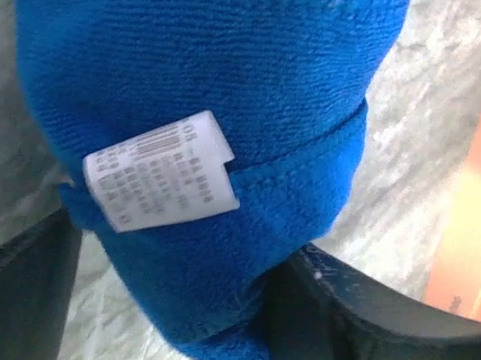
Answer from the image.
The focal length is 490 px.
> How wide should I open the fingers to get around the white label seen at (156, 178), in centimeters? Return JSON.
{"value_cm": 2.0}
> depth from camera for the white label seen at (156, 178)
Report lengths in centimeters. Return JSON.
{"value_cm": 9.6}
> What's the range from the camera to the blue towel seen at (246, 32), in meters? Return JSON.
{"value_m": 0.085}
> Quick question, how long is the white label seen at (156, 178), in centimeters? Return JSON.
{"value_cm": 3.0}
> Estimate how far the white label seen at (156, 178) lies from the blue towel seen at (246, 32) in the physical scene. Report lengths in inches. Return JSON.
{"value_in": 1.3}
